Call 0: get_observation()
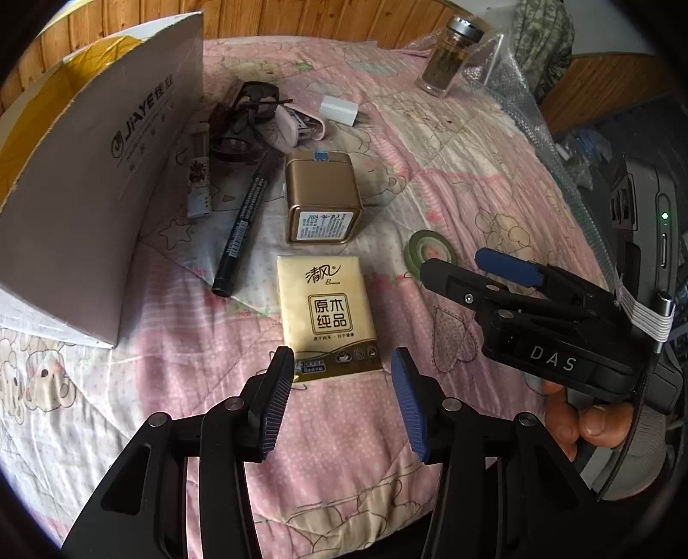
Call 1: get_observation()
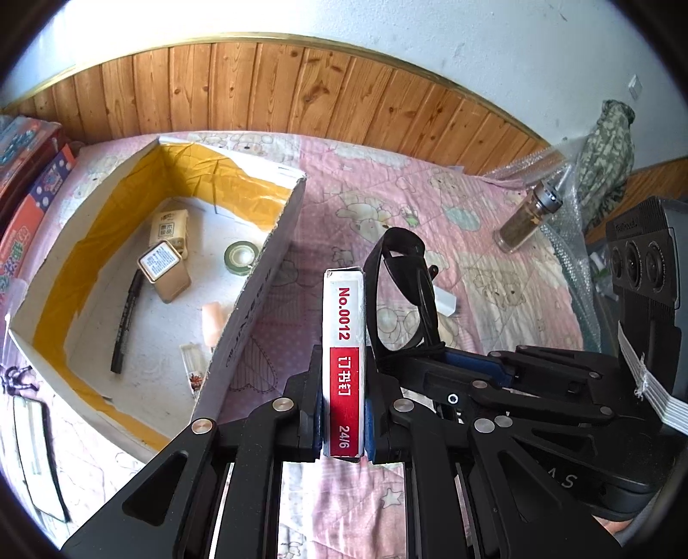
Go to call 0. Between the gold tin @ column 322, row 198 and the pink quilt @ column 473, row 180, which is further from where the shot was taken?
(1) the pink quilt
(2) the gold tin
1
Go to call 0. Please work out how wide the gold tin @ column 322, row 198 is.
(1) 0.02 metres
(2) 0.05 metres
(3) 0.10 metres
2
